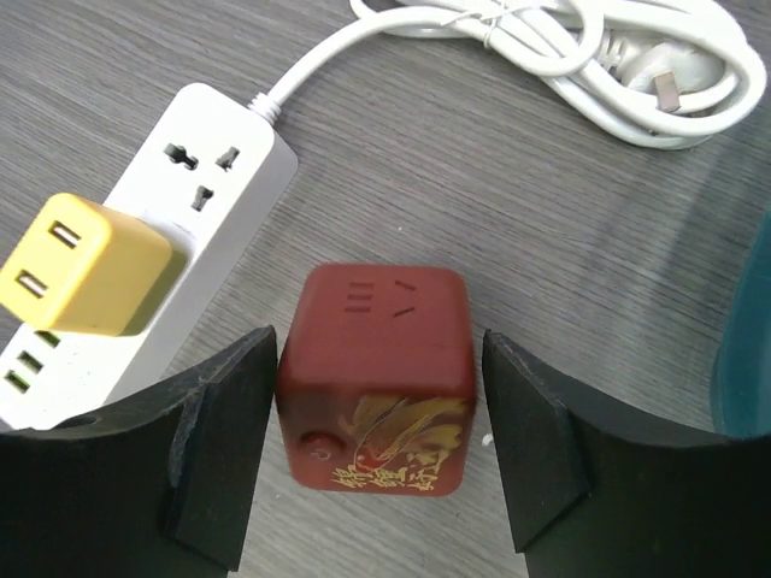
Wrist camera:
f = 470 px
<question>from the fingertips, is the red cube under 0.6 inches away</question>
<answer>no</answer>
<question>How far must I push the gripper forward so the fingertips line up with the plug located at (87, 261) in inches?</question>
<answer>approximately 0.6 inches</answer>
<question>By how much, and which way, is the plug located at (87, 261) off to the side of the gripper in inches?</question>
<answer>3.5 inches to the left</answer>
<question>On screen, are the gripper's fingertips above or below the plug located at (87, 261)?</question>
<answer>below</answer>
